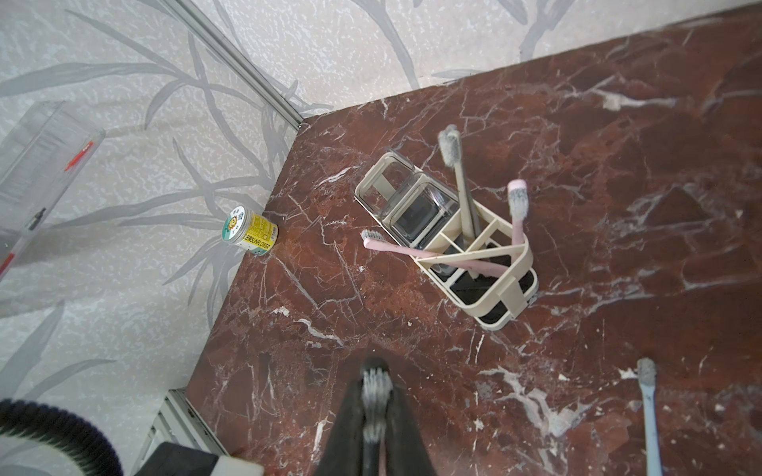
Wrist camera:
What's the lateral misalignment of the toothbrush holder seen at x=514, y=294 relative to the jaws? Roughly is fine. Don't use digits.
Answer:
right by thirteen centimetres
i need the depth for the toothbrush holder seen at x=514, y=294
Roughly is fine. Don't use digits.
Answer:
twenty-five centimetres
